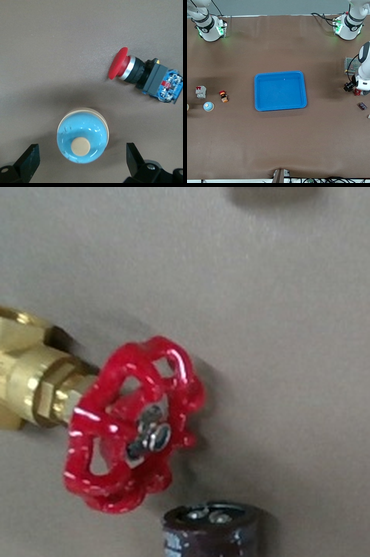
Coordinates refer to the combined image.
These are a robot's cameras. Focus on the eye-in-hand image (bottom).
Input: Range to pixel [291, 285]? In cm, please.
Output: ~18.9 centimetres.
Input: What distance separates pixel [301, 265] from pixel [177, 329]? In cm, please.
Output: ~4.4 centimetres.
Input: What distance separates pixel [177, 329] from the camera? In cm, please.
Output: ~19.8 centimetres.
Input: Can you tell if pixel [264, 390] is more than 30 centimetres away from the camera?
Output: No.
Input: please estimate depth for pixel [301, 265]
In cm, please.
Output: ~18.7 centimetres.
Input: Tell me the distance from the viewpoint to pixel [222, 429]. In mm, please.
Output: ~197 millimetres.
